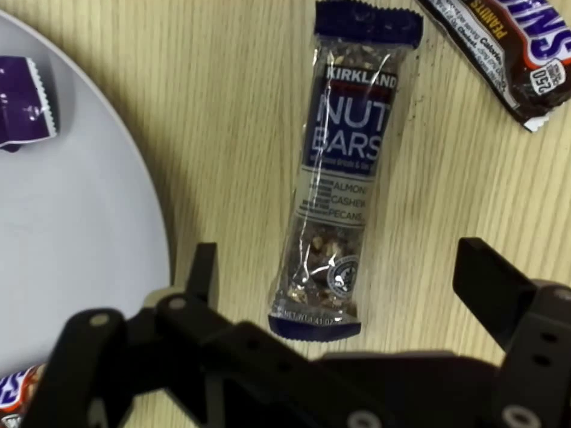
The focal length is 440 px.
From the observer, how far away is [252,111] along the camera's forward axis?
21.0cm

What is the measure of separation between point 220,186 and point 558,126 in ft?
0.519

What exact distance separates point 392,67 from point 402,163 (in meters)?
0.046

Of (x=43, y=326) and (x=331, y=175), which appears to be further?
(x=43, y=326)

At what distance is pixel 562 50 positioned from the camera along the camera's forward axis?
0.174 metres

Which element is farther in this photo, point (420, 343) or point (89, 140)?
point (420, 343)

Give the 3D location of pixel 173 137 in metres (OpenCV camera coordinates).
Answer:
(-0.055, -0.038, 0.213)

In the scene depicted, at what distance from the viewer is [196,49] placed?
0.672ft

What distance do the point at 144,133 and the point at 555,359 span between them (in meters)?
0.187

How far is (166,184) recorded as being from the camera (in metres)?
0.218

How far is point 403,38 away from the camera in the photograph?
0.188m

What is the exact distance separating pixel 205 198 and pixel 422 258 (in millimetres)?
111

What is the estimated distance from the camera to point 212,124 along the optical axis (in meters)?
0.212

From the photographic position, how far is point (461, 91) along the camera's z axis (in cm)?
20.7

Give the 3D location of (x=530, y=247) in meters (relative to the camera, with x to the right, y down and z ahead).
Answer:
(0.117, 0.016, 0.221)

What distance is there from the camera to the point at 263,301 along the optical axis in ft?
0.752

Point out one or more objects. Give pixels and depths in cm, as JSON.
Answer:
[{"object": "nut bar", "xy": [331, 189], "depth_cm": 19.7}, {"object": "bench", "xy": [226, 134], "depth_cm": 21.2}]

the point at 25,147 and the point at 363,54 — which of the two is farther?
the point at 25,147
